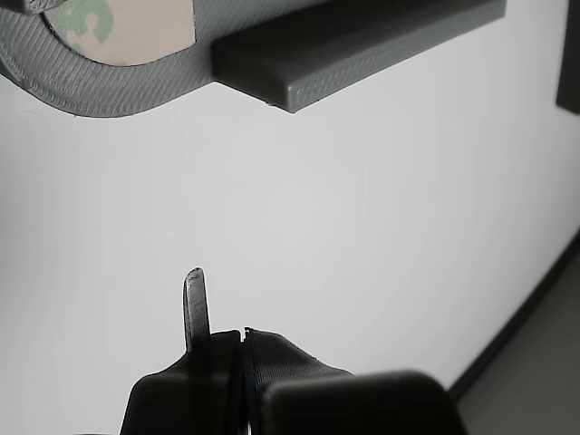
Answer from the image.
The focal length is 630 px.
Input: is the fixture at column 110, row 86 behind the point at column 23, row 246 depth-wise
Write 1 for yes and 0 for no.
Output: 0
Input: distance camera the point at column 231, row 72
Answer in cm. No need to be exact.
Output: 11 cm
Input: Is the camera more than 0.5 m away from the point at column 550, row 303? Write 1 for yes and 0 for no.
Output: 1
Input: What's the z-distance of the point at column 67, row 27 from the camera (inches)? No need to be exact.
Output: 3 in
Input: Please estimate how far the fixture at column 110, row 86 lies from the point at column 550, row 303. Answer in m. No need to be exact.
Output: 0.75 m
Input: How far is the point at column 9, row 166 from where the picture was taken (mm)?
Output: 116 mm
